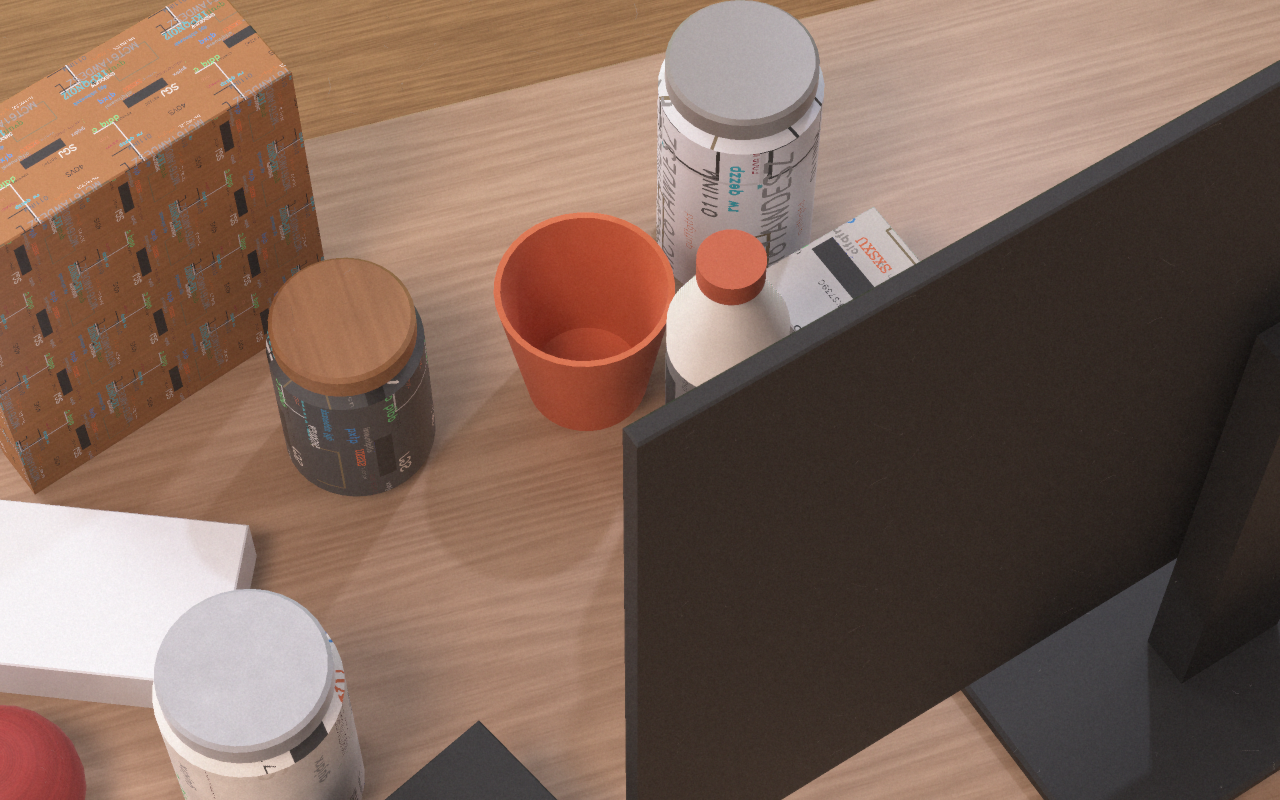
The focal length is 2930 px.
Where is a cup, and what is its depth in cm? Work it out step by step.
Location: (584, 315)
Opposite edges: (544, 415), (608, 215)
Span in pixels = sqrt((608 - 544)**2 + (415 - 215)**2) = 210 px
Real span ~ 10.0 cm
Distance = focal length * real span / span in pixels = 2930 * 10.0 / 210 = 139.5 cm
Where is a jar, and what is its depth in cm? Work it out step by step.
Location: (351, 376)
Opposite edges: (275, 393), (427, 360)
Span in pixels = sqrt((427 - 275)**2 + (393 - 360)**2) = 156 px
Real span ~ 6.9 cm
Distance = focal length * real span / span in pixels = 2930 * 6.9 / 156 = 129.6 cm
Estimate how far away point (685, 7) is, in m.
2.356
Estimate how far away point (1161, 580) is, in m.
1.342
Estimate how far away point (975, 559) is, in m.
1.110
